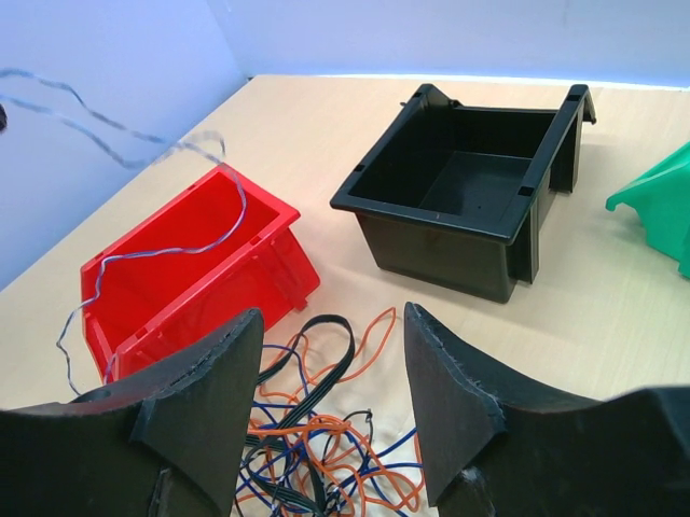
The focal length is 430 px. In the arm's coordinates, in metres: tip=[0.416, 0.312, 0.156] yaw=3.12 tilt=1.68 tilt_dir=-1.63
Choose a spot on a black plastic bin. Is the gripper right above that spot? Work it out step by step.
Black plastic bin: at (449, 196)
Going straight down, the gripper lands at: (413, 458)
Error right in the picture ≈ 0.058 m
Error up in the picture ≈ 0.199 m
Picture right, in the arm's axes = (cos(yaw), sin(yaw)) = (cos(3.12), sin(3.12)) = (-1.000, 0.022)
Picture up, in the arm's axes = (-sin(yaw), cos(yaw)) = (-0.022, -1.000)
Move = error right × picture right + error up × picture up = 0.058 × (-1.000, 0.022) + 0.199 × (-0.022, -1.000) = (-0.062, -0.198) m
Goal = tip + move = (0.416, 0.312) + (-0.062, -0.198) = (0.354, 0.114) m
Length of the move = √((-0.062)² + (-0.198)²) = 0.207 m
Lined up (within 0.02 m)? 0.207 ≥ 0.02, so no
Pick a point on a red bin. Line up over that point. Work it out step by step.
Red bin: at (152, 302)
Going straight down, the gripper lands at: (413, 458)
Error right in the picture ≈ -0.204 m
Error up in the picture ≈ 0.146 m
Picture right, in the arm's axes = (cos(yaw), sin(yaw)) = (cos(3.12), sin(3.12)) = (-1.000, 0.022)
Picture up, in the arm's axes = (-sin(yaw), cos(yaw)) = (-0.022, -1.000)
Move = error right × picture right + error up × picture up = -0.204 × (-1.000, 0.022) + 0.146 × (-0.022, -1.000) = (0.201, -0.150) m
Goal = tip + move = (0.416, 0.312) + (0.201, -0.150) = (0.617, 0.162) m
Length of the move = √(0.201² + (-0.150)²) = 0.251 m
Lined up to begin with (within 0.02 m)? 0.251 ≥ 0.02, so no
